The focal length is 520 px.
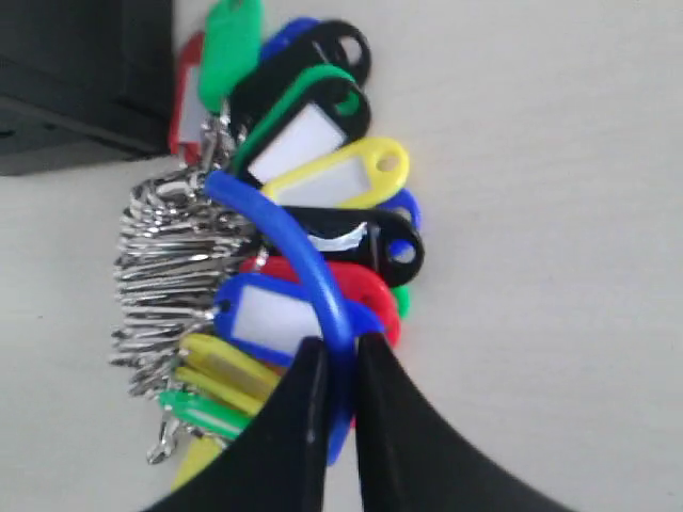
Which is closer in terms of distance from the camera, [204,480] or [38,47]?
[204,480]

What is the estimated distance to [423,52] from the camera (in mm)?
154

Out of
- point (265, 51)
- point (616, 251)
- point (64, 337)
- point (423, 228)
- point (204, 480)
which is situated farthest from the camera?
point (64, 337)

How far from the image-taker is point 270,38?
17.7 centimetres

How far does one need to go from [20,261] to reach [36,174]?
0.126 feet

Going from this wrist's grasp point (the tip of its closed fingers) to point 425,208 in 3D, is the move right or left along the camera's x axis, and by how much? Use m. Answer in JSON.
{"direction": "right", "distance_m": 0.025}

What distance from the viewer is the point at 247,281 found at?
14.4 cm

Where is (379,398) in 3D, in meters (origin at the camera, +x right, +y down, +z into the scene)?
(0.006, 0.027, 0.087)

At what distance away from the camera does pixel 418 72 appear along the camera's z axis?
0.15m

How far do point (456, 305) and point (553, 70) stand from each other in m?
0.07

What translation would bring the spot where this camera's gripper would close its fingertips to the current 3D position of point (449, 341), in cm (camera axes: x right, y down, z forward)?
(3.0, -0.3, 2.1)

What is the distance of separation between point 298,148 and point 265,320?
51mm

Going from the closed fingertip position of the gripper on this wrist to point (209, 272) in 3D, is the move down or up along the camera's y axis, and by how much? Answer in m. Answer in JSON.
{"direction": "up", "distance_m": 0.021}

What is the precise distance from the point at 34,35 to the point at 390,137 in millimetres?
108

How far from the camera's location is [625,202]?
0.13 m

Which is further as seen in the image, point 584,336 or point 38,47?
point 38,47

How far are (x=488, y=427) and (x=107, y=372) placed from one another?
13.9 centimetres

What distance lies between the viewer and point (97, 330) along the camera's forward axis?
202mm

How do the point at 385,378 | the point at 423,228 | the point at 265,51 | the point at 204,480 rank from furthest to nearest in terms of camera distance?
the point at 265,51 → the point at 423,228 → the point at 385,378 → the point at 204,480

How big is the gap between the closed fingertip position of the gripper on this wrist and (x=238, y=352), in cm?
3.5

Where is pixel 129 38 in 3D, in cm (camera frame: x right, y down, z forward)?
(-7.4, -6.8, 18.6)

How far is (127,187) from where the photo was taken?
0.20m

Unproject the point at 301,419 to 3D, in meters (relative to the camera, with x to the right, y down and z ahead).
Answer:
(-0.006, 0.029, 0.081)

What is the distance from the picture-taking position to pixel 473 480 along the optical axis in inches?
2.55

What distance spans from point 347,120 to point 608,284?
8.0 cm

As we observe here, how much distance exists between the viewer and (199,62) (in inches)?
7.30
